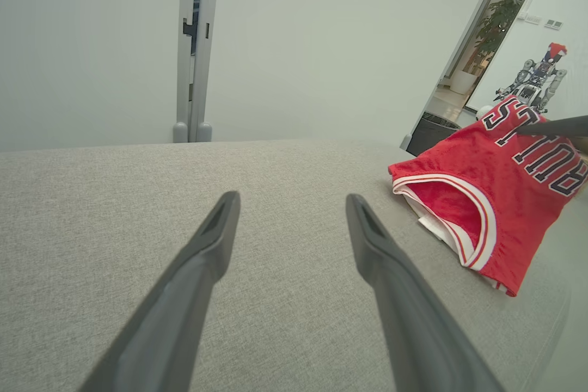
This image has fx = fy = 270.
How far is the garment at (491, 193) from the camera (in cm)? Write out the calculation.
True size ≈ 18.6 cm
Opposite edges: (443, 239), (552, 136)
Size in the image = √((552 − 443)² + (239 − 136)²) = 150 px
Depth = focal length × true size ÷ size in the image = 270 × 18.6 ÷ 150 = 33.5 cm
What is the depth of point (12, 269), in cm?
18.9
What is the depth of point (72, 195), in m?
0.265
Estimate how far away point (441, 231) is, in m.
0.377
